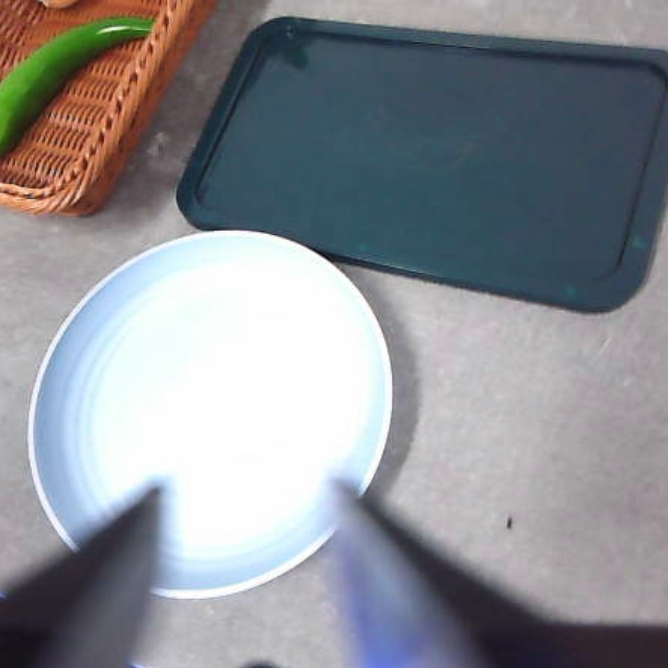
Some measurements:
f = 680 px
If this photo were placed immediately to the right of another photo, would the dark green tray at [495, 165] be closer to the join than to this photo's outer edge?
no
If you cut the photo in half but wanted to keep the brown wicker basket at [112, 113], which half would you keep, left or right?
left
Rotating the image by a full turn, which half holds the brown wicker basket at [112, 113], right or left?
left
